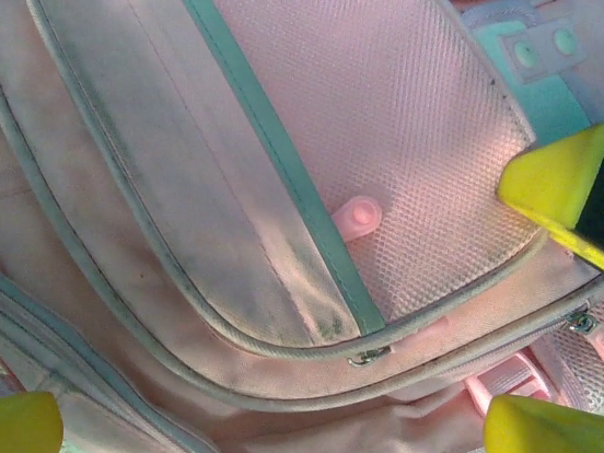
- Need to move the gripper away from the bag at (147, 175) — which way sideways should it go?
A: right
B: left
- A: right
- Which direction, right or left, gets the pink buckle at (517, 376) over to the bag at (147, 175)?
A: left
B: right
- A: left
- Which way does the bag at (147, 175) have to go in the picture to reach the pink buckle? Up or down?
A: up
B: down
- B: down
